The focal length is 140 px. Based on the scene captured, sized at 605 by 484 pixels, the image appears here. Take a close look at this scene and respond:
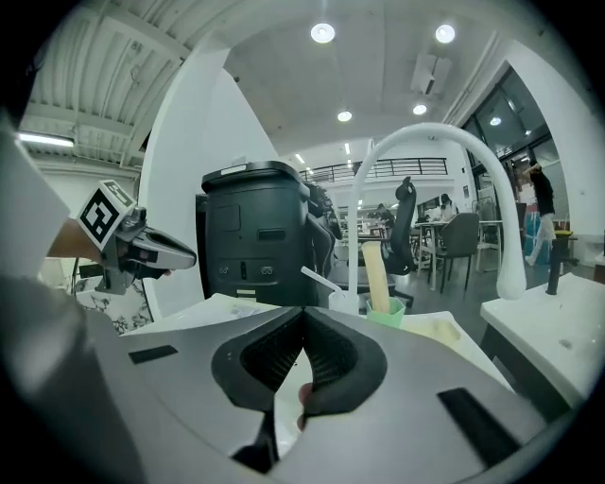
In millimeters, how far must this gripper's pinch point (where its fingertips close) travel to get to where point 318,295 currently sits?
754

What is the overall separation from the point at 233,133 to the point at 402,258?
2.798 m

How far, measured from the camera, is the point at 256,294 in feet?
2.055

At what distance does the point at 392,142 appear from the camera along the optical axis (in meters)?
0.140

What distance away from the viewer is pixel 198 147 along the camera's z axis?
1.934ft

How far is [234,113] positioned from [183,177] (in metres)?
2.292

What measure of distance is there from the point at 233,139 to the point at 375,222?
4.399 metres

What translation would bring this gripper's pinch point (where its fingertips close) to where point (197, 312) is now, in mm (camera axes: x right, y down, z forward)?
(-309, 168, 231)

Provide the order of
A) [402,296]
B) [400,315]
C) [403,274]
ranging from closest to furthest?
1. [400,315]
2. [403,274]
3. [402,296]

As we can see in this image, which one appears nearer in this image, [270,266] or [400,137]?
[400,137]

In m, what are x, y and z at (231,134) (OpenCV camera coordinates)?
(-1.136, -1.614, 1.805)

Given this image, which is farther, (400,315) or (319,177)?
(319,177)

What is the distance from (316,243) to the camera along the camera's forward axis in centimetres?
74.6

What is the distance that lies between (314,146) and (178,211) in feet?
21.377

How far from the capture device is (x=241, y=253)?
631 millimetres

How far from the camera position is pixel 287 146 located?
5794 mm

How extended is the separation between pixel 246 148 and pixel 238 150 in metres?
0.240

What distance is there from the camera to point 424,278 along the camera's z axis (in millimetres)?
1621

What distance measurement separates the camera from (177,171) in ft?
1.651

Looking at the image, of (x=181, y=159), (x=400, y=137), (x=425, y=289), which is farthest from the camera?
(x=425, y=289)

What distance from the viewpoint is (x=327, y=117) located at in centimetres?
441.0

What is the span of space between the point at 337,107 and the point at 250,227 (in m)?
5.837

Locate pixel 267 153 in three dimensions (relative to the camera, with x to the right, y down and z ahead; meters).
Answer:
(-0.817, -1.924, 2.934)

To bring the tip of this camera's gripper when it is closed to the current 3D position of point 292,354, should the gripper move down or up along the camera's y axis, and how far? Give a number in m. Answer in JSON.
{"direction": "down", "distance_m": 0.033}

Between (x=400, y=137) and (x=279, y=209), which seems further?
(x=279, y=209)

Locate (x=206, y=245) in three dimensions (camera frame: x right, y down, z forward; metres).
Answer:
(-0.525, 0.040, 0.684)

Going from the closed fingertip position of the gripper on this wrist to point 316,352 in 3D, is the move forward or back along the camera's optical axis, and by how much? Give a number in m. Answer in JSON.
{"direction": "back", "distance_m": 0.023}
